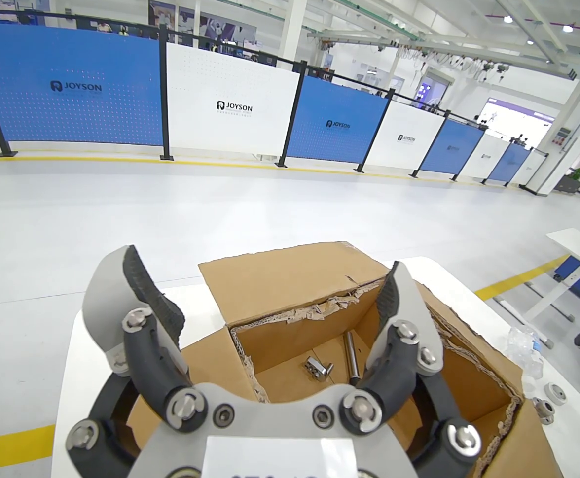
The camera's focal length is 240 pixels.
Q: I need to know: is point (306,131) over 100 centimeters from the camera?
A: yes
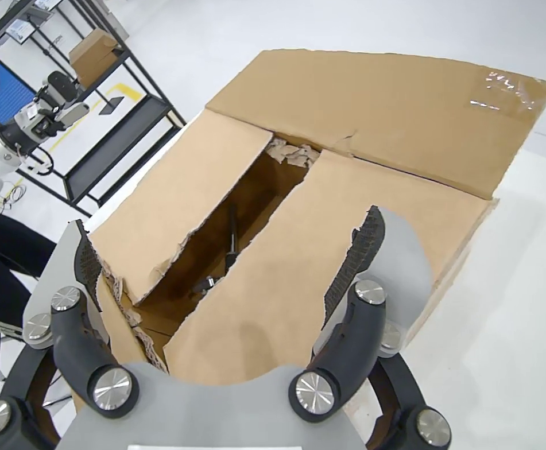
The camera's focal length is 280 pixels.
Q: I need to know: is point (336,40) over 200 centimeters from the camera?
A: no
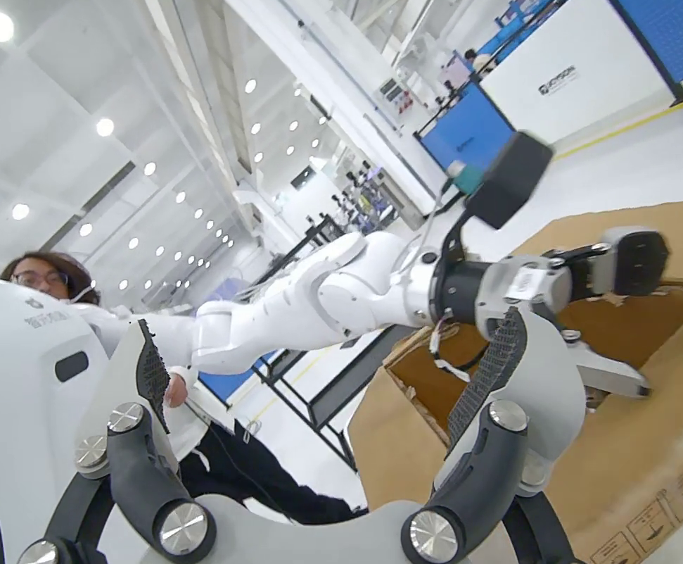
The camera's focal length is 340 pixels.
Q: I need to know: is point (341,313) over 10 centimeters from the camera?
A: yes
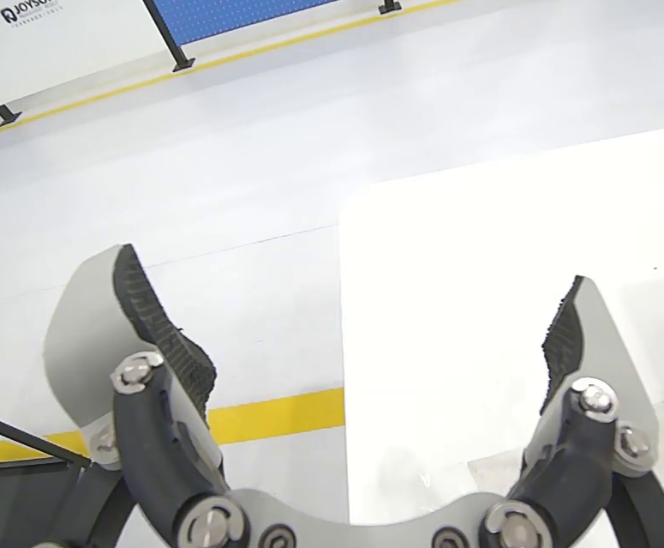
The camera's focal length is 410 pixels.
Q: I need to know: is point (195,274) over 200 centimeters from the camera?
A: no
